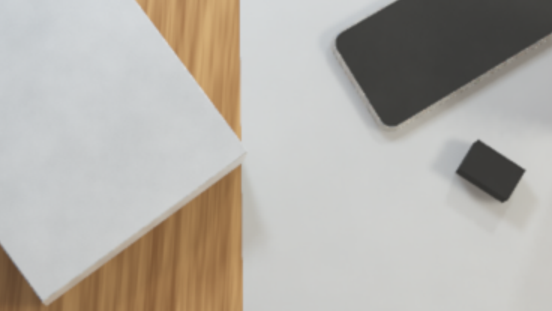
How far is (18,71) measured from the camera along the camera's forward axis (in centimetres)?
91.4

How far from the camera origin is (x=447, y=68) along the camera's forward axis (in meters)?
0.976

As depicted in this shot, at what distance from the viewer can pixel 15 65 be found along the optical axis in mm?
915

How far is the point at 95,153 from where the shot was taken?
0.911 metres

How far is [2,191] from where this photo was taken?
0.903 metres

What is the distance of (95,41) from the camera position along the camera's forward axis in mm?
921

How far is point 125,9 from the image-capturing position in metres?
0.926
